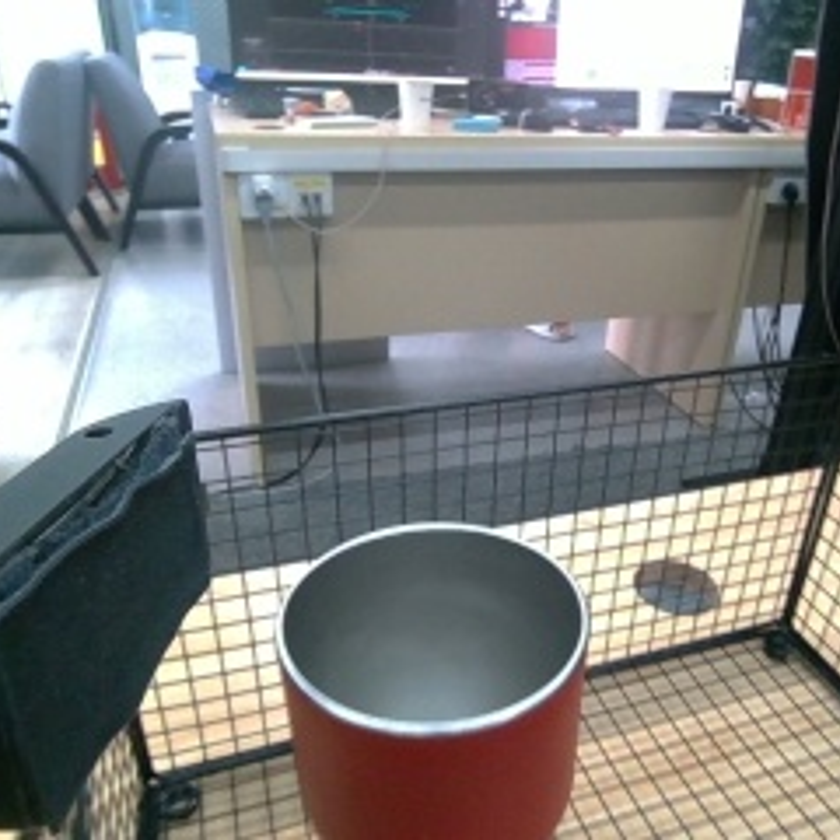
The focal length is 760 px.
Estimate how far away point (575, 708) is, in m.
0.201
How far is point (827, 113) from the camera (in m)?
1.340
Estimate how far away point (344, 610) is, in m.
0.237
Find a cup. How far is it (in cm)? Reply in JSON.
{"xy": [435, 698], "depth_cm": 25.4}
